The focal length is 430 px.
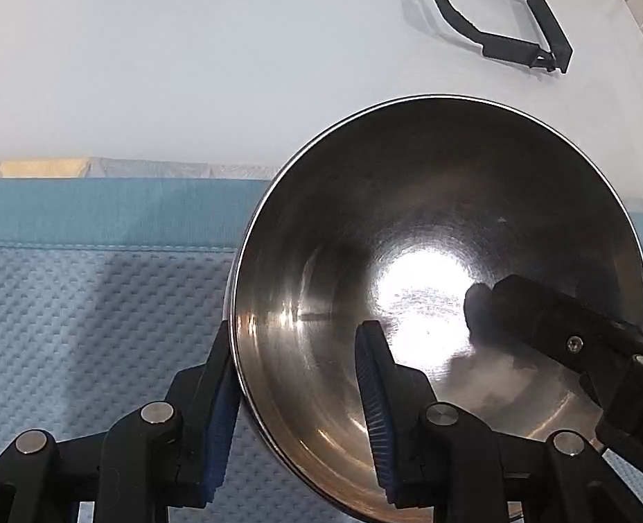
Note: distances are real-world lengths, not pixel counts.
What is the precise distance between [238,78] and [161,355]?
14.9 cm

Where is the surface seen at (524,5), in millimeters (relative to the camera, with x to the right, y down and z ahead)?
(187, -225, 300)

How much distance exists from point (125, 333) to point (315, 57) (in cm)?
18.3

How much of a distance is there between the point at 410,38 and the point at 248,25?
108 mm

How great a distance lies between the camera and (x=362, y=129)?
5.04 inches

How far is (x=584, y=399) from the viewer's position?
0.128 metres

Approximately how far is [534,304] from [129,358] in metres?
0.159

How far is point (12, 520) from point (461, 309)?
0.148 m

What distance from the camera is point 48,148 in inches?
7.03

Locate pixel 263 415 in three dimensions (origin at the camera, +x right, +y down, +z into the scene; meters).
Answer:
(-0.015, 0.041, 0.108)

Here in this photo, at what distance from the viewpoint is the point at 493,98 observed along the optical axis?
259 mm

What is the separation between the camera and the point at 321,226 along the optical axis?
13.6 cm

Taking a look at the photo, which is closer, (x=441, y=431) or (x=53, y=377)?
(x=441, y=431)

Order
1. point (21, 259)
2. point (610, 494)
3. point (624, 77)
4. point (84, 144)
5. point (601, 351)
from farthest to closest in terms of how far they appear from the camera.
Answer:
point (624, 77) > point (84, 144) > point (21, 259) > point (601, 351) > point (610, 494)

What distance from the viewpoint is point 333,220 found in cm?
13.8

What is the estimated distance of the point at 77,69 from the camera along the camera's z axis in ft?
0.627

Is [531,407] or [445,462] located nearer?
[445,462]

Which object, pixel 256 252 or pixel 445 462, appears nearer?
pixel 445 462

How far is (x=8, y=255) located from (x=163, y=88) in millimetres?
118

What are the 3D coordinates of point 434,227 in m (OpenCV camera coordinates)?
(0.041, -0.012, 0.149)

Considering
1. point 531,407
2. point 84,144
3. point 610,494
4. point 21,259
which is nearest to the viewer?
point 610,494

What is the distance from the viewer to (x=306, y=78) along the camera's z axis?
0.225 metres

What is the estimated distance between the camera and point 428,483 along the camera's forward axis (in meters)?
0.068
